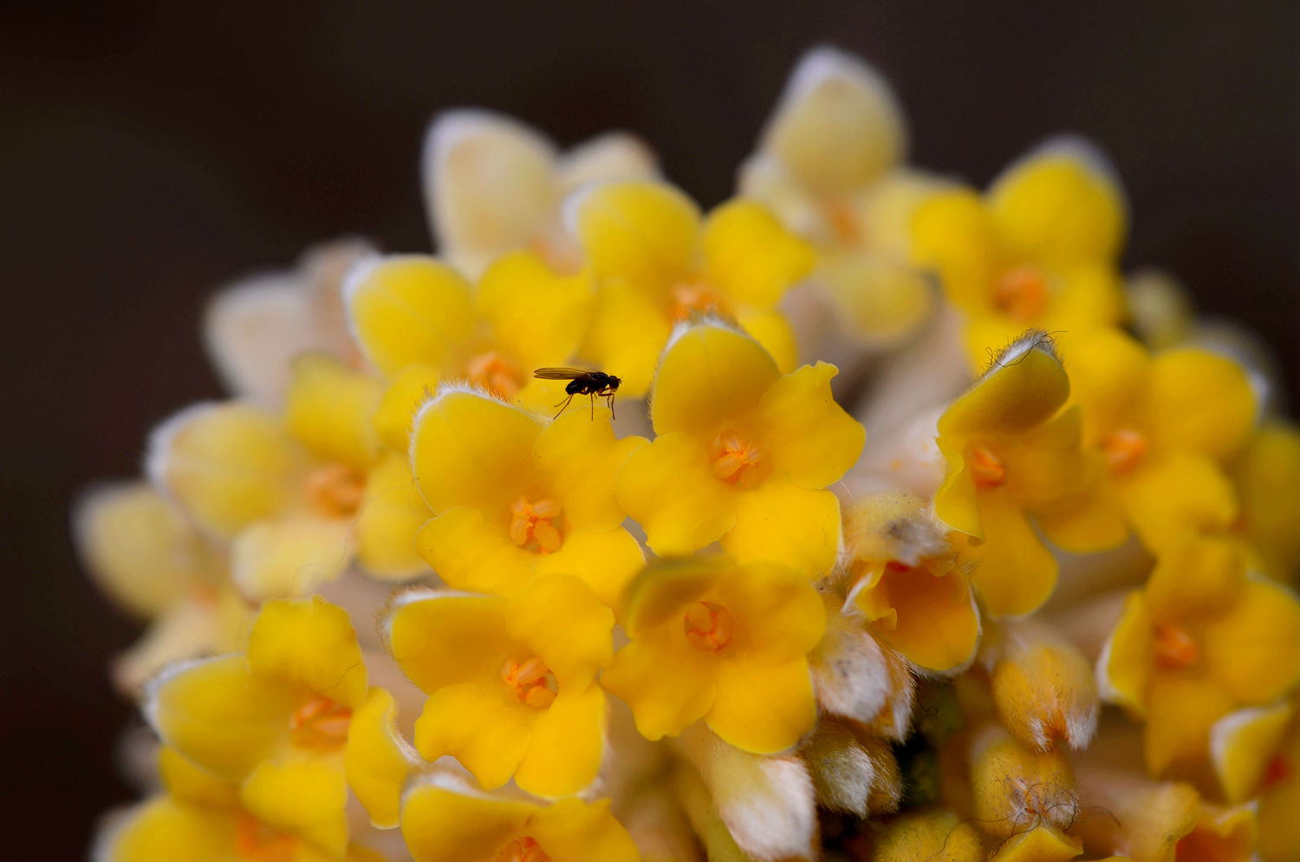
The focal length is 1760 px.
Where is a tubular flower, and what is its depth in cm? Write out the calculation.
Pixel: (847, 192)
Opposite edges: (808, 52), (891, 343)
Size in pixels = √((891 − 808)² + (343 − 52)²) = 303 px
Physical size ≈ 1.5 cm
Depth = focal length × physical size ÷ size in pixels = 1760 × 1.5 ÷ 303 = 8.7 cm
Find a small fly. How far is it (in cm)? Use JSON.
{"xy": [582, 385], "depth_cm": 6.9}
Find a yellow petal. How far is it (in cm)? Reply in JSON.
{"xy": [226, 464], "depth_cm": 7.8}
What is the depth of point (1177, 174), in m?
0.106
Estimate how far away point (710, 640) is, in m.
0.065
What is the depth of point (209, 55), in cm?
10.7
